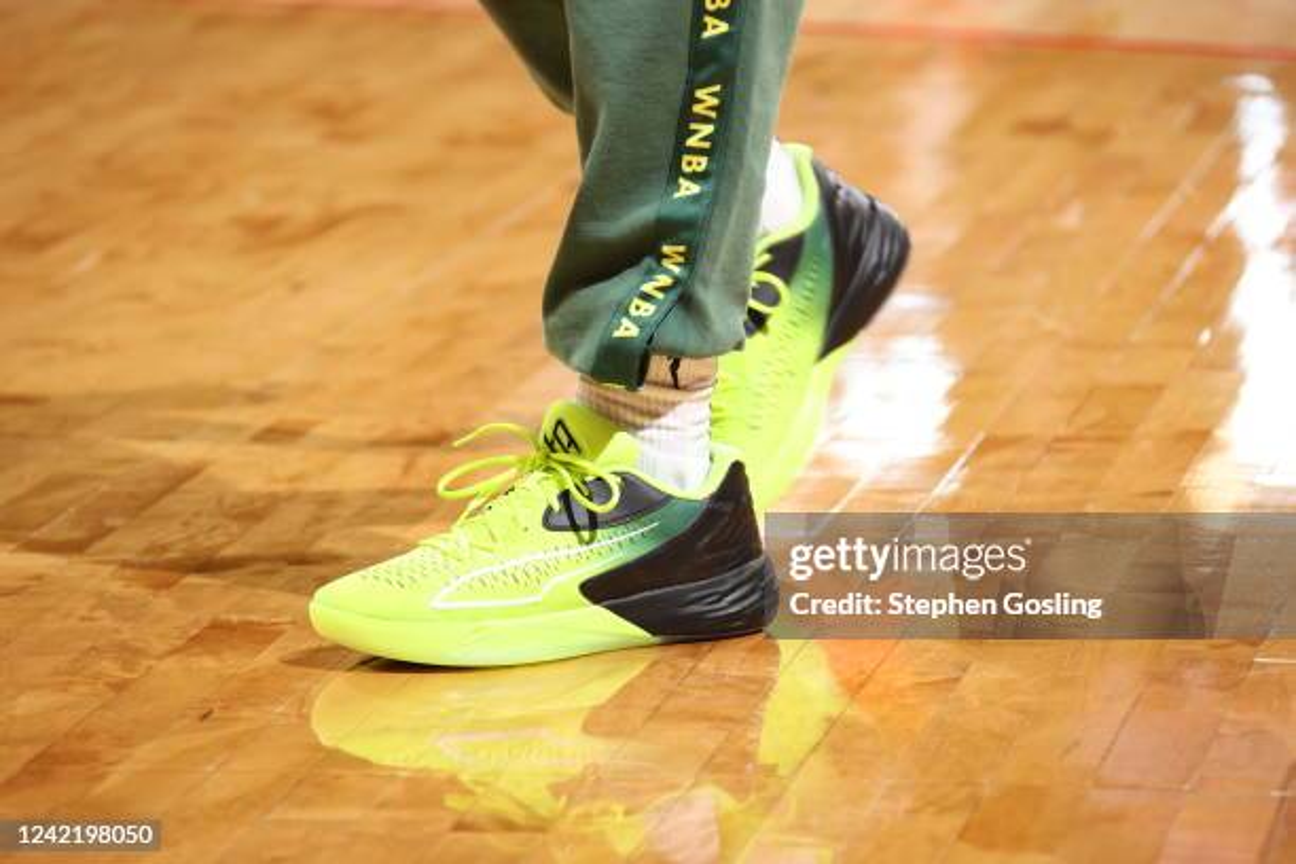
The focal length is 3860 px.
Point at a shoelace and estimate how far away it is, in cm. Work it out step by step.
Location: (515, 481)
Endpoints: (420, 543), (619, 477)
Size in the image = sqrt((619 - 420)^2 + (543 - 477)^2) = 210 px
True size ≈ 13.1 cm
Distance = focal length * true size / size in the image = 3860 * 13.1 / 210 = 240.8 cm
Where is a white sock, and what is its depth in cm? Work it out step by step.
Location: (663, 418)
Endpoints: (587, 378), (710, 469)
Size in the image = sqrt((710 - 587)^2 + (469 - 378)^2) = 153 px
True size ≈ 9.5 cm
Distance = focal length * true size / size in the image = 3860 * 9.5 / 153 = 239.7 cm
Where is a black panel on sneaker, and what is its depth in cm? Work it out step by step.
Location: (858, 255)
Endpoints: (854, 187), (858, 331)
Size in the image = sqrt((858 - 854)^2 + (331 - 187)^2) = 144 px
True size ≈ 9.8 cm
Distance = focal length * true size / size in the image = 3860 * 9.8 / 144 = 262.7 cm
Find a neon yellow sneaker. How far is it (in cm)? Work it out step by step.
Location: (564, 560)
Endpoints: (314, 602), (754, 526)
Size in the image = sqrt((754 - 314)^2 + (602 - 526)^2) = 447 px
True size ≈ 27.5 cm
Distance = focal length * true size / size in the image = 3860 * 27.5 / 447 = 237.5 cm
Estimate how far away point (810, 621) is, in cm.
240.1
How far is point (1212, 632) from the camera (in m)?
2.345
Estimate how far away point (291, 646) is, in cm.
238.3
